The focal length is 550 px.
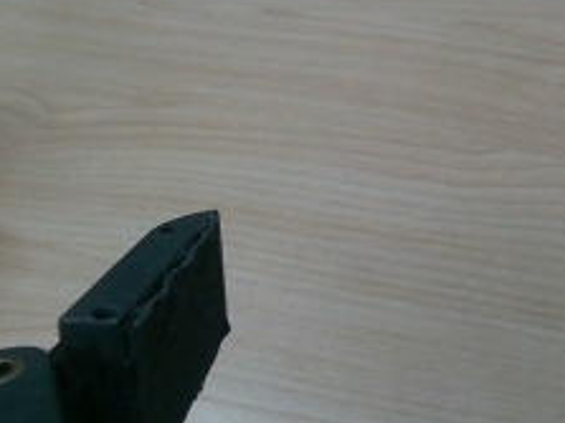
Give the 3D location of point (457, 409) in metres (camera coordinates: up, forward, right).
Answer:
(-0.055, 0.149, 0.049)

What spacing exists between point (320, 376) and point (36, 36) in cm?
29.8

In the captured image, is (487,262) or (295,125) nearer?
(487,262)

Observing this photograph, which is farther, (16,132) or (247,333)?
(16,132)

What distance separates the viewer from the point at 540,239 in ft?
0.584

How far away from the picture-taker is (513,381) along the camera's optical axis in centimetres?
14.9

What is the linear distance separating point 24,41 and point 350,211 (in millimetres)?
259

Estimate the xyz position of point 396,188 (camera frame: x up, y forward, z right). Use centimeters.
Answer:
(0.9, 20.9, 4.4)

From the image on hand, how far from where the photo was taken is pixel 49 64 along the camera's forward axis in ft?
1.097

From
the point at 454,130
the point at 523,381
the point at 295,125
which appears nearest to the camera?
the point at 523,381

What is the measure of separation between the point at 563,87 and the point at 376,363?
152 mm

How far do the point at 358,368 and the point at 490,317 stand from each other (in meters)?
0.044

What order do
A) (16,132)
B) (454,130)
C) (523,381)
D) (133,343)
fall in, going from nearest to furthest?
(133,343) < (523,381) < (454,130) < (16,132)

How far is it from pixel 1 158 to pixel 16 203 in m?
0.039

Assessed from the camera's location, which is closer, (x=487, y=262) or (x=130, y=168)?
(x=487, y=262)

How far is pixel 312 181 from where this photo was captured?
22.2 centimetres

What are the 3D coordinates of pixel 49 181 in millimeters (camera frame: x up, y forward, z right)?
(13, 261, -101)

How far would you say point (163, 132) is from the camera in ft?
0.874

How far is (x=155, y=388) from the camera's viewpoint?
0.075m

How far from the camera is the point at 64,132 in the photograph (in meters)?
0.284

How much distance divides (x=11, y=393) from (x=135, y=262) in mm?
24

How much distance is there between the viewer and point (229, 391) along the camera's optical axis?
0.560 feet

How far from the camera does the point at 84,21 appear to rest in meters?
0.363
